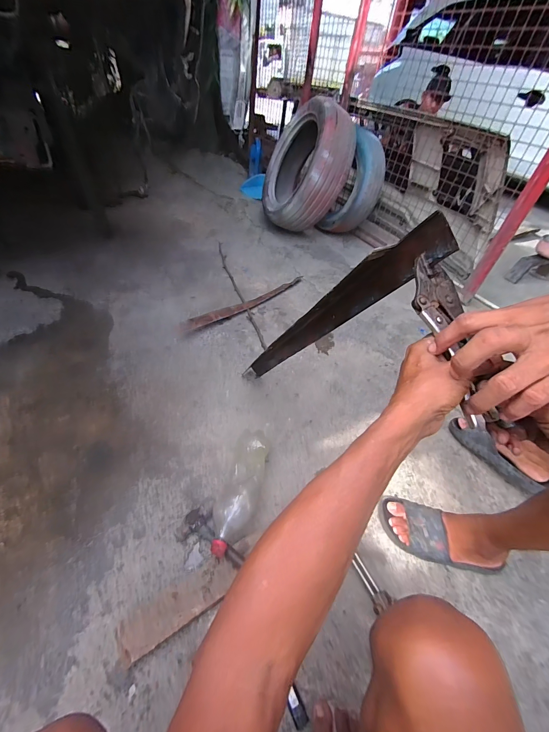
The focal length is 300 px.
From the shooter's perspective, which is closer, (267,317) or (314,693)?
(314,693)

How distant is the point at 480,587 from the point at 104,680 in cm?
74.6

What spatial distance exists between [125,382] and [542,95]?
175.6 cm

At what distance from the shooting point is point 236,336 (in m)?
1.170

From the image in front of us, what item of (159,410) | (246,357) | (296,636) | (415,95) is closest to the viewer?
(296,636)

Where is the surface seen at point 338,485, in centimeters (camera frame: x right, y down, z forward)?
(5.7, 10.6, 26.7)

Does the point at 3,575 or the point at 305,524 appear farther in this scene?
the point at 3,575

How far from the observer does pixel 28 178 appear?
4.200ft

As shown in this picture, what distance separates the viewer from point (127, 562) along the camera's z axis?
0.621m

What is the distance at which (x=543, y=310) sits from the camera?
0.866ft

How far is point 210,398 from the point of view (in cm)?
94.7

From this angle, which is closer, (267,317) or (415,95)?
(267,317)

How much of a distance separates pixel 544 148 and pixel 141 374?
1.653 metres

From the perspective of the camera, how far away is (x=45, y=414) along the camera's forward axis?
840mm

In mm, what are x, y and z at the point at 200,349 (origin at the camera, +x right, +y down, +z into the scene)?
(-269, -59, 1100)

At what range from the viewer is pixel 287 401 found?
38.08 inches

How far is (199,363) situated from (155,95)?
975mm

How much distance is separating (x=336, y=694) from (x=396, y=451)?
0.536 meters

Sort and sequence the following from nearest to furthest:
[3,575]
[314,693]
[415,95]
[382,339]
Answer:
1. [314,693]
2. [3,575]
3. [382,339]
4. [415,95]

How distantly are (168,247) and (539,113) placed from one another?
165.8 cm

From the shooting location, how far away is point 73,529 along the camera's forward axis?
65.0cm

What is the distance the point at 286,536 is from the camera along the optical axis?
24.3 centimetres

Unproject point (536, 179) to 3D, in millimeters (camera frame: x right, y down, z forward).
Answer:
(995, -711, 1148)
